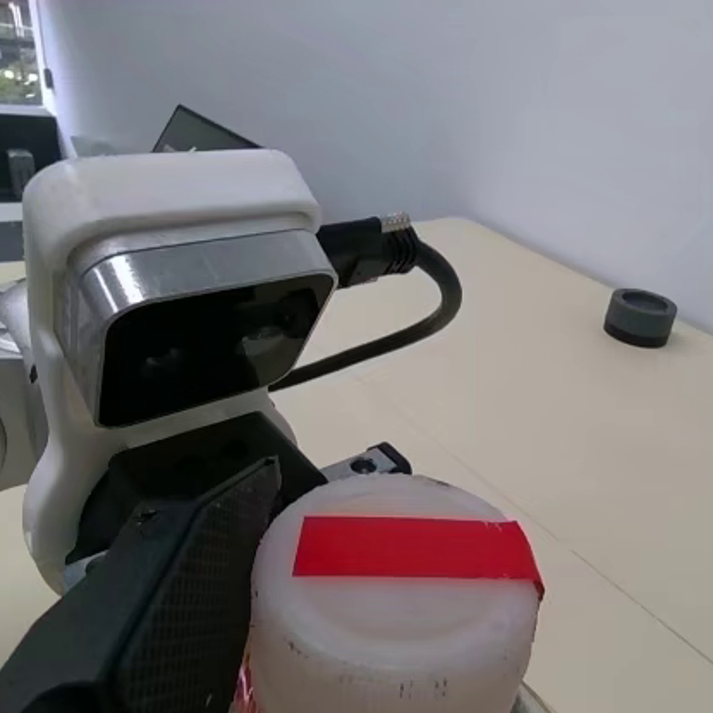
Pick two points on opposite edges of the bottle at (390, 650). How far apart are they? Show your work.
Real span ≈ 3.8 cm
Opposite edges: (248, 650), (530, 650)
Span in the image = 530 − 248 = 282 px
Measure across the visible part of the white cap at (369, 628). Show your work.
Real span ≈ 3.7 cm
Opposite edges: (252, 621), (531, 638)
Span in the image = √((531 − 252)² + (638 − 621)²) = 280 px
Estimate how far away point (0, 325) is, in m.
0.182
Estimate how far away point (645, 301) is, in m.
0.691
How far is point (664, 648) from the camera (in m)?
0.328
